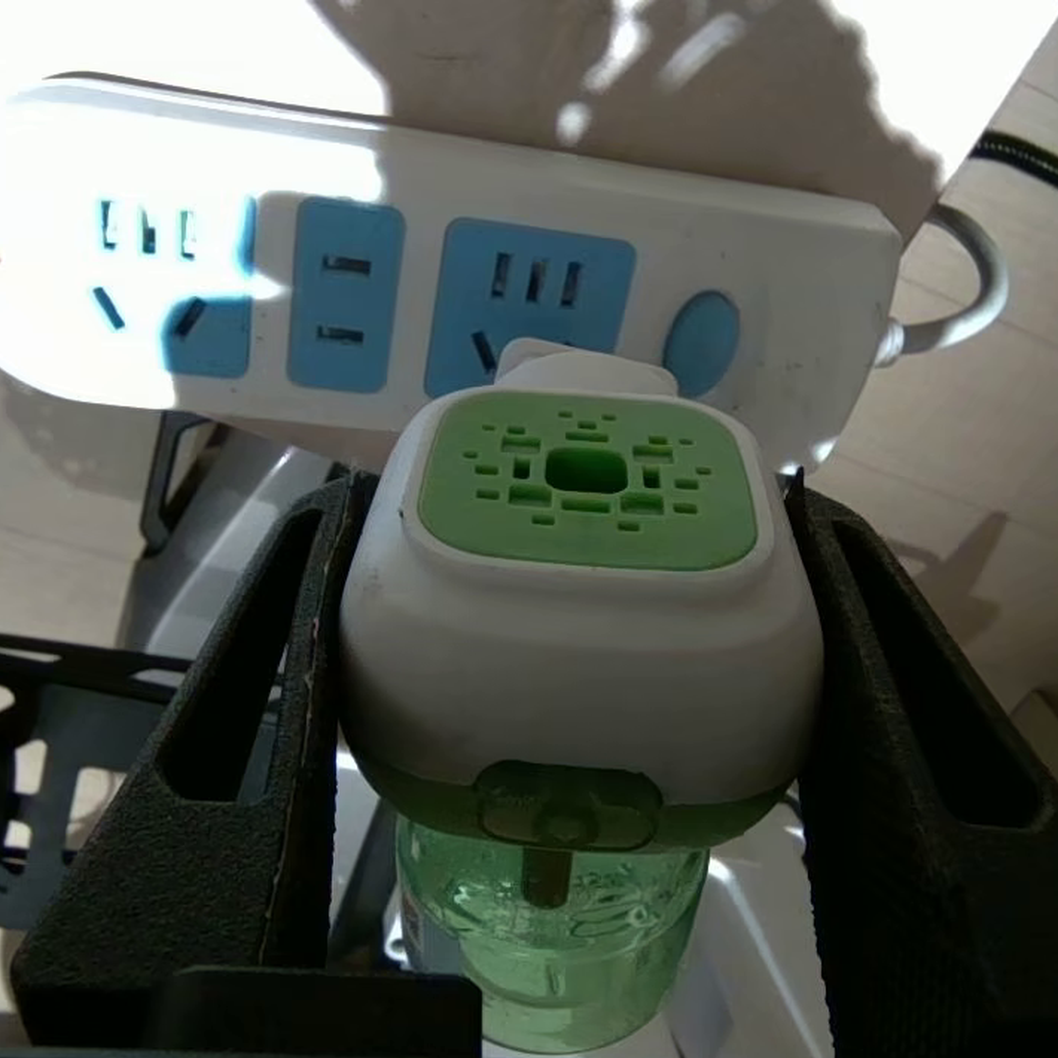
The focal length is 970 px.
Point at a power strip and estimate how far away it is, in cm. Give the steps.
Position in the image: (226, 258)
Endpoints: (391, 430), (433, 134)
Apparent size = sqrt((433 - 391)**2 + (430 - 134)**2) = 299 px
Physical size ~ 5.9 cm
Distance from the camera = focal length * physical size / apparent size = 970 * 5.9 / 299 = 19.1 cm
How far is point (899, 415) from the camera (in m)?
1.056
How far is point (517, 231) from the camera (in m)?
0.186
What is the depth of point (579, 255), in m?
0.188
